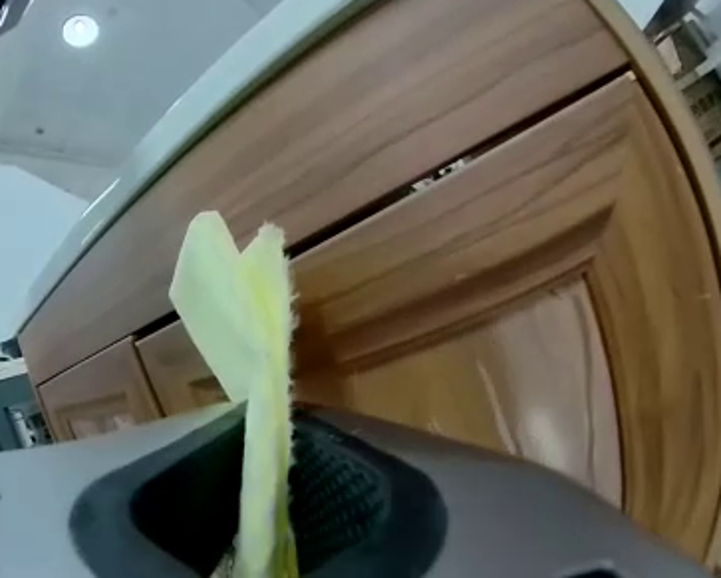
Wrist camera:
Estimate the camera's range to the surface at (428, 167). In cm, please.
10.1 cm.
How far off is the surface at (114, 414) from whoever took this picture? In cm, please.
18.1 cm.
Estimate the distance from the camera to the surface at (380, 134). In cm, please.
10.2 cm.
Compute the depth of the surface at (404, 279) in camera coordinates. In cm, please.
11.0 cm.
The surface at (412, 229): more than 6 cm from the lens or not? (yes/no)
Yes.
